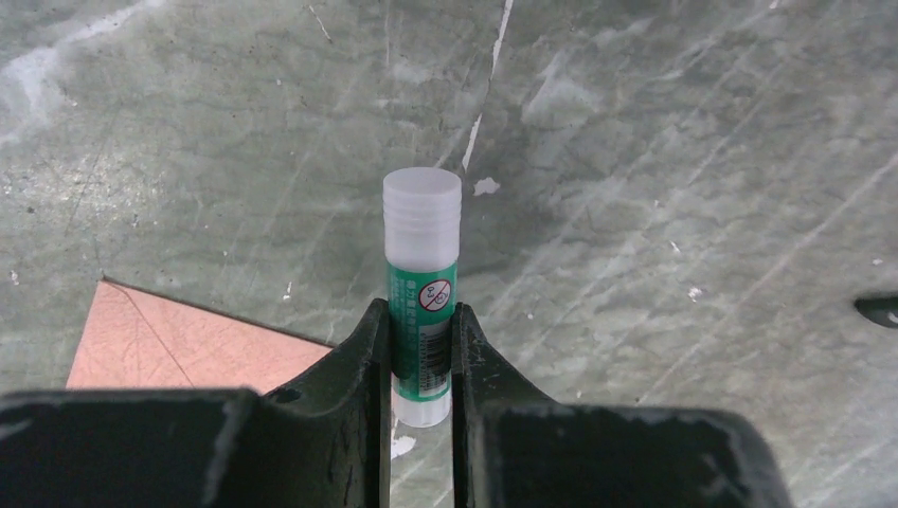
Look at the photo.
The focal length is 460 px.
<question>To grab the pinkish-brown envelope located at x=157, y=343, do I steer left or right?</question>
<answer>Left.</answer>
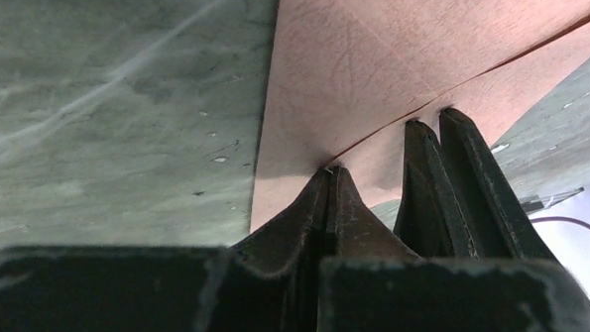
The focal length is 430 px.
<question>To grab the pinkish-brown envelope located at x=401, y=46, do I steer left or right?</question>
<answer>Right.</answer>
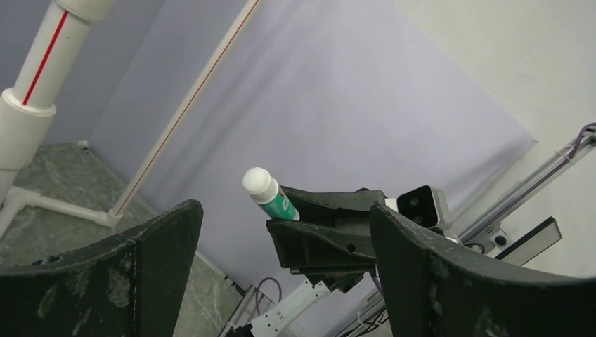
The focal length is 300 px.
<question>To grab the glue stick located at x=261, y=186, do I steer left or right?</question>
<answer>Left.</answer>
